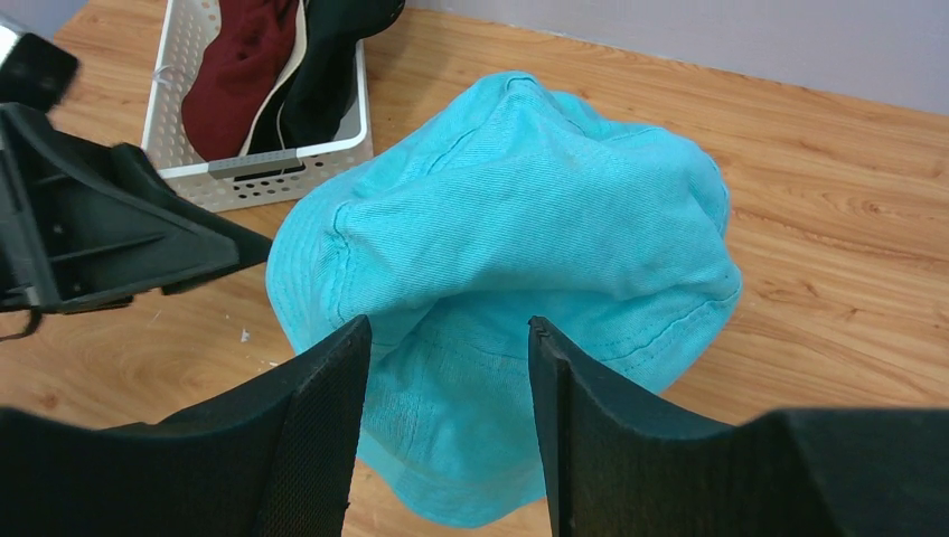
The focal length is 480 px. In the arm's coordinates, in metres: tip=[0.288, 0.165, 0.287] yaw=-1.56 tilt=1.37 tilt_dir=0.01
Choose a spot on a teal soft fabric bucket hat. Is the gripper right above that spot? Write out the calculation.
Teal soft fabric bucket hat: pixel (542, 209)
Where the gripper would land: (457, 365)
Offset right in the image ≈ 0.028 m
Offset up in the image ≈ 0.033 m
Image right, in the arm's axes = (cos(yaw), sin(yaw)) = (cos(-1.56), sin(-1.56)) = (0.011, -1.000)
Image up, in the arm's axes = (-sin(yaw), cos(yaw)) = (1.000, 0.011)
Move = offset right × image right + offset up × image up = 0.028 × (0.011, -1.000) + 0.033 × (1.000, 0.011) = (0.033, -0.028) m
New position = tip + move = (0.288, 0.165) + (0.033, -0.028) = (0.321, 0.137) m
Length of the move = √(0.033² + (-0.028)²) = 0.043 m
Lined up (within 0.02 m)? 0.043 ≥ 0.02, so no
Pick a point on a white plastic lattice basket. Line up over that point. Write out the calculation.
White plastic lattice basket: pixel (203, 181)
Where the gripper would land: (457, 365)
Offset right in the image ≈ -0.249 m
Offset up in the image ≈ 0.227 m
Image right, in the arm's axes = (cos(yaw), sin(yaw)) = (cos(-1.56), sin(-1.56)) = (0.011, -1.000)
Image up, in the arm's axes = (-sin(yaw), cos(yaw)) = (1.000, 0.011)
Move = offset right × image right + offset up × image up = -0.249 × (0.011, -1.000) + 0.227 × (1.000, 0.011) = (0.224, 0.251) m
New position = tip + move = (0.288, 0.165) + (0.224, 0.251) = (0.512, 0.416) m
Length of the move = √(0.224² + 0.251²) = 0.336 m
Lined up before the move (within 0.02 m)? 0.336 ≥ 0.02, so no
